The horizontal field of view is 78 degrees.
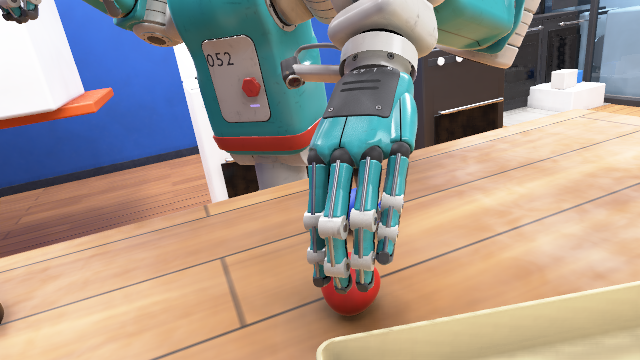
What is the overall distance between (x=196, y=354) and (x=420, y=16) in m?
0.237

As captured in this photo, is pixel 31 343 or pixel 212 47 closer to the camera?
pixel 31 343

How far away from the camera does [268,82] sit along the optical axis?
57.3 centimetres

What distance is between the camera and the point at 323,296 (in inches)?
11.02

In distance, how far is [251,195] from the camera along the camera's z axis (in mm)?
481

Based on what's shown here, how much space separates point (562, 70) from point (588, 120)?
3803mm

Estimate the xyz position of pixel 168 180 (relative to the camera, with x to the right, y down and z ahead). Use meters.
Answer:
(-1.304, 0.004, 3.404)

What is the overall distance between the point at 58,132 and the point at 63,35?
5.151ft

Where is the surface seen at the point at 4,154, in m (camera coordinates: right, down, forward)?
(-2.814, -0.227, 3.528)

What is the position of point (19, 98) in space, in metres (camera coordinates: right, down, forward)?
(-1.337, -0.363, 1.760)

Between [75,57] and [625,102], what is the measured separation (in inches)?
199.00

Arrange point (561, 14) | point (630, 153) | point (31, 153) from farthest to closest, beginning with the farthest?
point (561, 14) → point (31, 153) → point (630, 153)

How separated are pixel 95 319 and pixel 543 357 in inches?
11.51

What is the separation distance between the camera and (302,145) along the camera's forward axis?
0.616 m

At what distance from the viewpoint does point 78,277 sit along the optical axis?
1.148 feet

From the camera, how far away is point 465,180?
0.438m

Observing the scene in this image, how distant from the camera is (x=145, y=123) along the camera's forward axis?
3.879 meters

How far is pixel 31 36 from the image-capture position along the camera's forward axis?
5.736ft

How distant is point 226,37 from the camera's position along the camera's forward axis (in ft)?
1.817

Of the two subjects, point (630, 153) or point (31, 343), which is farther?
point (630, 153)

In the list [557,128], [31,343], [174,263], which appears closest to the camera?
[31,343]

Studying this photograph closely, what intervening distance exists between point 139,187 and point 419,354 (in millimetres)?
3500
